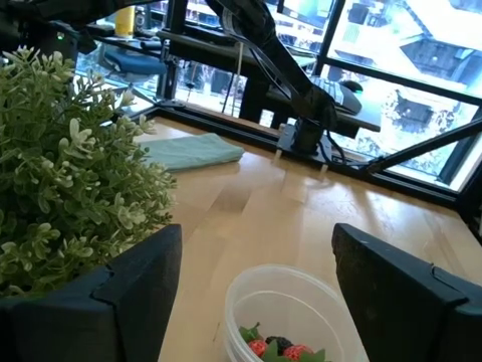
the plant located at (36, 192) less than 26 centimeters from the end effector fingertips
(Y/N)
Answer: Y
